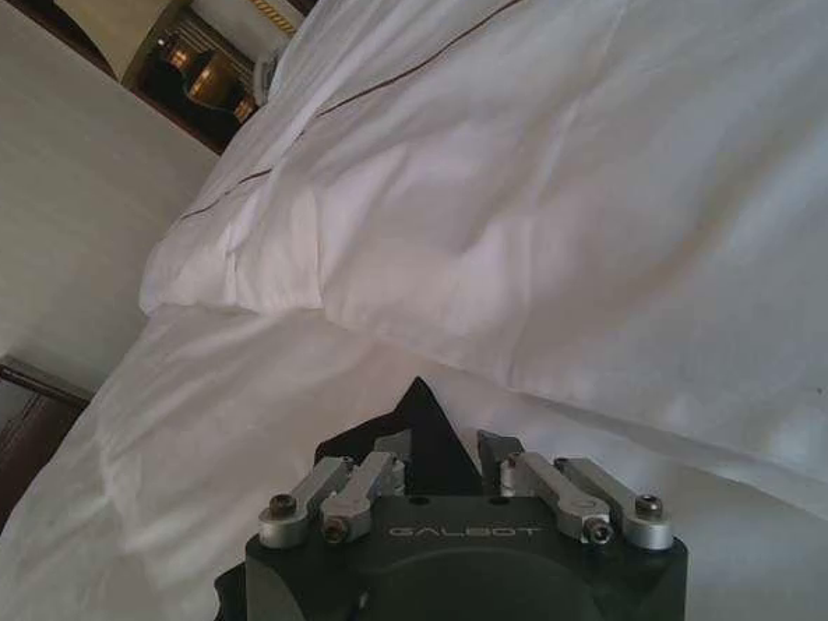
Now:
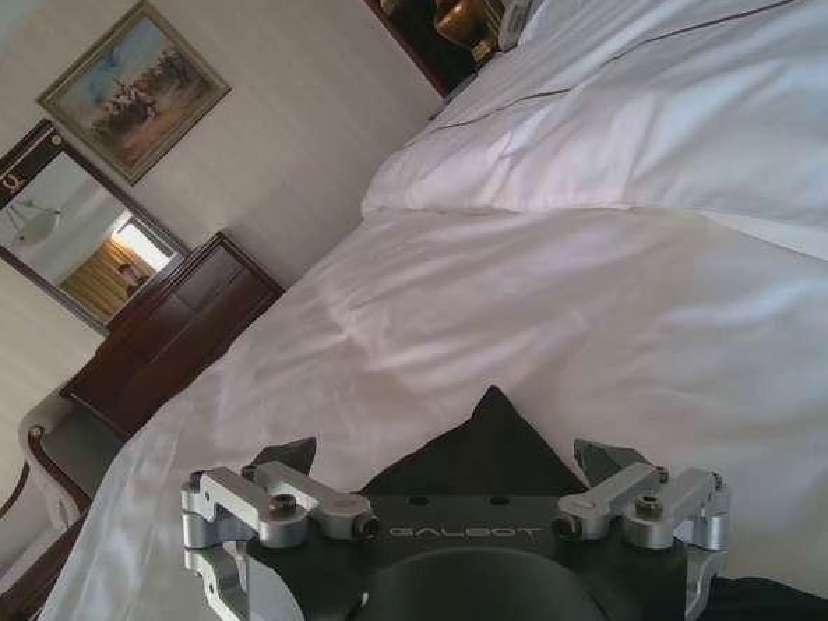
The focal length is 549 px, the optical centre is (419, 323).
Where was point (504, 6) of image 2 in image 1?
[254, 63]
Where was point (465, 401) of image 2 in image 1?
[202, 603]
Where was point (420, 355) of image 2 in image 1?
[165, 529]
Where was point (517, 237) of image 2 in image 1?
[255, 349]
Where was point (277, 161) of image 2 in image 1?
[53, 265]
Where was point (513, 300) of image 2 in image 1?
[247, 442]
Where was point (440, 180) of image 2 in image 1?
[192, 277]
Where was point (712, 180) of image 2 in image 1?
[375, 296]
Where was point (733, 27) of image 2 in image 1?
[379, 99]
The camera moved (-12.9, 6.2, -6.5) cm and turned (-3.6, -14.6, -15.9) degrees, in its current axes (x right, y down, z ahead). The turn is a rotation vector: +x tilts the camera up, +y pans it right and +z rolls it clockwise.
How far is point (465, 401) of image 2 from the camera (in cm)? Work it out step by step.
Match in image 1: (202, 603)
Lens distortion: small
Corrected for the turn = (202, 603) rotated by (3.6, 14.6, 15.9) degrees = (298, 498)
Parallax in x = 298 - 465 = -167 px
Pixels from centre = 298 - 419 = -121 px
Depth = (focal length * move right - pixels from centre * move ahead) / parallax = (549 * (-12.9) - (-121) * (-6.5)) / (-167) = (-7082.1 - 786.5) / (-167) = -7868.6 / (-167) = 47.1 cm
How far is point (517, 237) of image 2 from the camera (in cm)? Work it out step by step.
Match in image 1: (255, 349)
Lens distortion: small
Corrected for the turn = (255, 349) rotated by (3.6, 14.6, 15.9) degrees = (402, 289)
Parallax in x = 402 - 517 = -115 px
Pixels from centre = 402 - 419 = -17 px
Depth = (focal length * move right - pixels from centre * move ahead) / parallax = (549 * (-12.9) - (-17) * (-6.5)) / (-115) = (-7082.1 - 110.5) / (-115) = -7192.6 / (-115) = 62.5 cm
